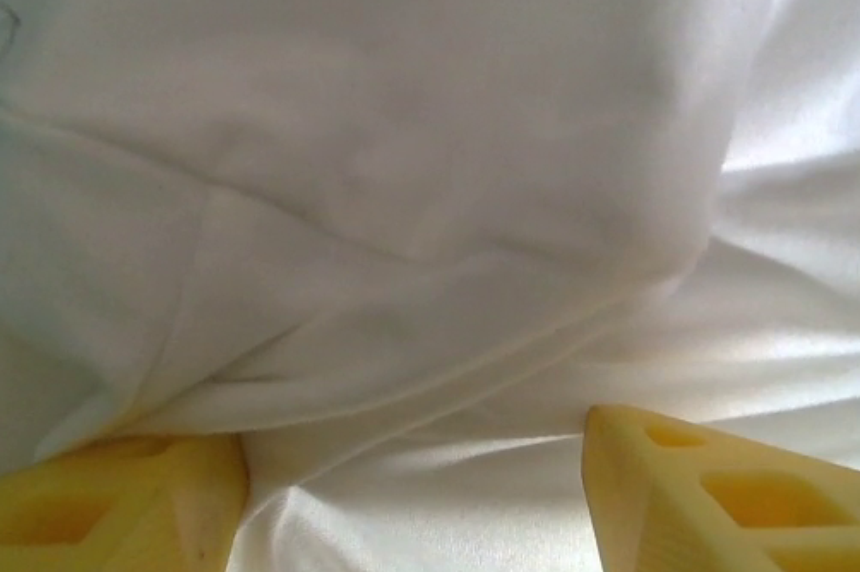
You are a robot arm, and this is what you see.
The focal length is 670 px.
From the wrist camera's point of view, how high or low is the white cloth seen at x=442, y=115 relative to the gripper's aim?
up 4 centimetres
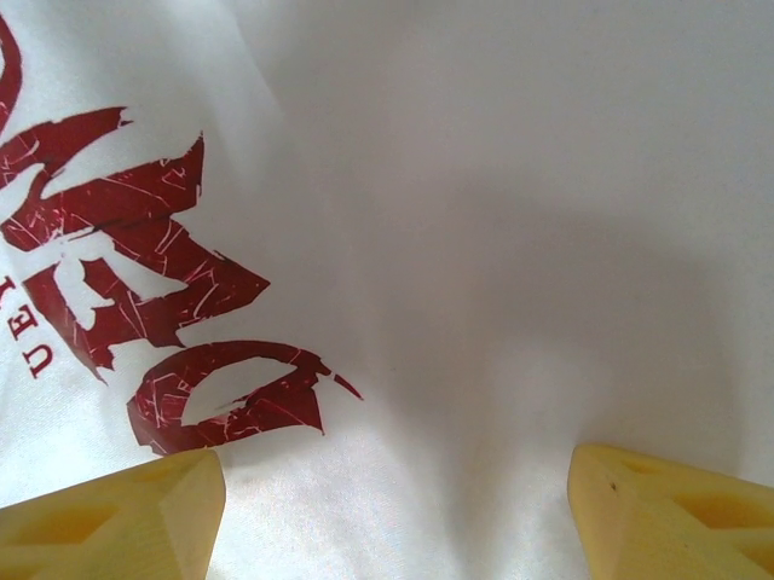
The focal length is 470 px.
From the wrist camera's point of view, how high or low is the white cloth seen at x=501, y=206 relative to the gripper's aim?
up 5 centimetres
